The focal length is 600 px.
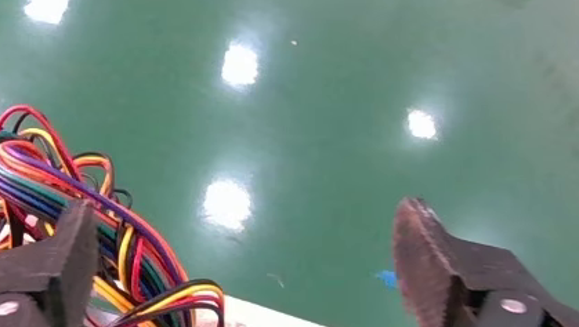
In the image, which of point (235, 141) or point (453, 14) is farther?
point (453, 14)

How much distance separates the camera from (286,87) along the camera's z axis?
2200mm

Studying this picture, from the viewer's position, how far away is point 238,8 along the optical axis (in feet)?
8.004

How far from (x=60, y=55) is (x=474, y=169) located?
1511 millimetres

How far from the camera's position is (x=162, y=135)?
1.757 meters

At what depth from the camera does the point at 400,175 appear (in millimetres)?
2109

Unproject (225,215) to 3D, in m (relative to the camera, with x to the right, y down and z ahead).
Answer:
(-0.179, 0.145, 1.645)

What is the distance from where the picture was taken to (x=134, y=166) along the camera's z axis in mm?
1628

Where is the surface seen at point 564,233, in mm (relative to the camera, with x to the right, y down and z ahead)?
(956, 254, 2265)

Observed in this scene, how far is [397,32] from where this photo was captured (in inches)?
113.00

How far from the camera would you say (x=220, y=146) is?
183.2 centimetres

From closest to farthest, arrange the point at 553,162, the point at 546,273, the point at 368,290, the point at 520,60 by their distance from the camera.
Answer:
1. the point at 368,290
2. the point at 546,273
3. the point at 553,162
4. the point at 520,60

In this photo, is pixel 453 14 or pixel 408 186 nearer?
pixel 408 186

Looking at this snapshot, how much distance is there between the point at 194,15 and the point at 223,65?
29.1 centimetres

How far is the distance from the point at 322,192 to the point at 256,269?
1.358 feet

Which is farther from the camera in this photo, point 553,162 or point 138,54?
point 553,162

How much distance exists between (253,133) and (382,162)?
0.473 meters

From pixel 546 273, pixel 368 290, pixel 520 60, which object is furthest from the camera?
pixel 520 60

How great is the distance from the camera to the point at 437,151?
2309 millimetres

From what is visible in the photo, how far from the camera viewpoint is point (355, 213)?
188.6 cm

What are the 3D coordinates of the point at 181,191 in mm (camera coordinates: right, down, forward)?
(-301, 77, 1639)

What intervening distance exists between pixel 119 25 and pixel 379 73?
1.066 metres

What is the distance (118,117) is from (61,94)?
0.583ft
